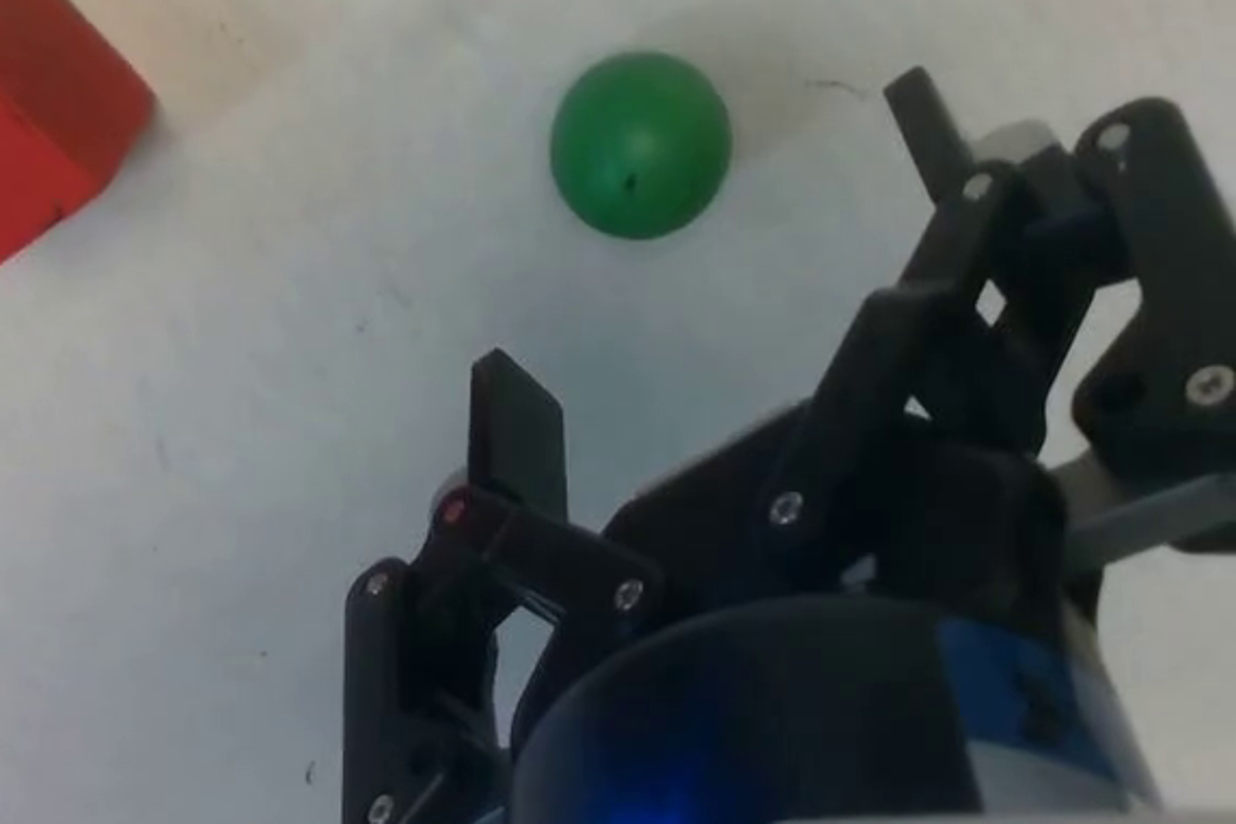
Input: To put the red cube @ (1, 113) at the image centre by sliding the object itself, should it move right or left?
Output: right
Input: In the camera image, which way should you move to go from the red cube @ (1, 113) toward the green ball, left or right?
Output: right
